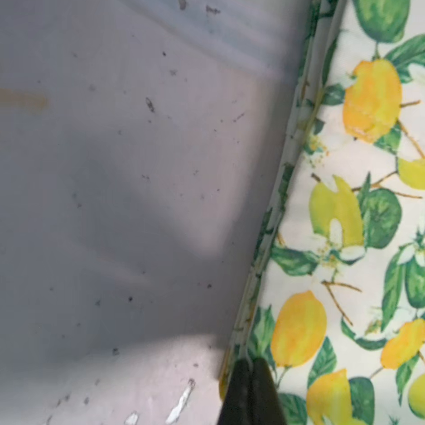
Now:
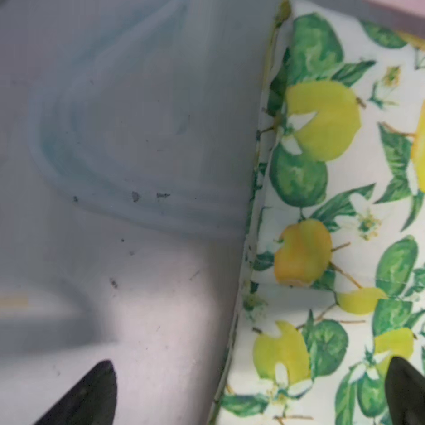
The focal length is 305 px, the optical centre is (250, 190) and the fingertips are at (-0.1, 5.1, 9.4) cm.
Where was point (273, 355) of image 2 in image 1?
[329, 210]
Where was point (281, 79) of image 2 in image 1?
out of view
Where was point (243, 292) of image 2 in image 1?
[297, 138]
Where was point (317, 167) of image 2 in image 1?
out of view
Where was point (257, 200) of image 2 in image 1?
[323, 31]
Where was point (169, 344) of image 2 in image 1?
[206, 195]
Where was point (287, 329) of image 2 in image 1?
[343, 187]
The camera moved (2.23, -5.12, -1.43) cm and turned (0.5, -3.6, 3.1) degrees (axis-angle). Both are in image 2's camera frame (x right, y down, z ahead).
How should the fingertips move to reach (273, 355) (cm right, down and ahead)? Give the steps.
In image 1: (329, 210)
Lens distortion: small
Corrected for the turn = (329, 210) rotated by (-0.5, 3.6, -3.1) degrees = (351, 208)
Disparity in y = 208 - 355 = -147 px
Pixels from centre = 208 - 190 = 18 px
Depth = (focal length * move down - pixels from centre * move ahead) / disparity = (305 * (-5.12) - 18 * (-1.43)) / (-147) = (-1561.6 - (-25.74)) / (-147) = -1535.86 / (-147) = 10.4 cm
Right of the camera ~ 0.8 cm
Down from the camera ~ 5.2 cm
Offset = (right, down, depth) - fingertips = (0.8, 5.2, 10.4) - (-0.1, 5.1, 9.4) = (0.9, 0.1, 1.0) cm
If I closed now, would that point be between the fingertips? maybe
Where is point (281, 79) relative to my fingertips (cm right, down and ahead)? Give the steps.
In image 1: out of view, so can't triangulate
Depth ~ 9.3 cm
Right of the camera ~ 0.9 cm
Down from the camera ~ -3.2 cm
Offset = (right, down, depth) - fingertips = (0.9, -3.2, 9.3) - (-0.1, 5.1, 9.4) = (1.0, -8.3, -0.1) cm
If I closed now, would that point be between the fingertips? no
